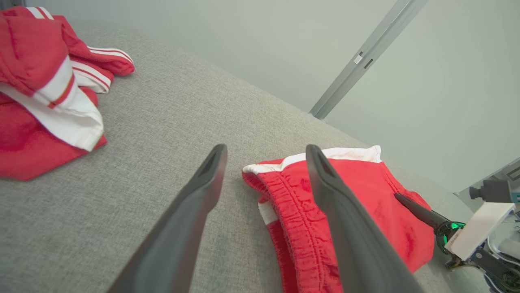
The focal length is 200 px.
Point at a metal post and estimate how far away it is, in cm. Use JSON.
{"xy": [365, 57], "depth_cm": 62.3}
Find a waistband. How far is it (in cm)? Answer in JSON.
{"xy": [292, 211], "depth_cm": 14.8}
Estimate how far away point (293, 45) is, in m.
0.602
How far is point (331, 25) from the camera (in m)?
0.563
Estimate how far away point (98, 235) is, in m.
0.118
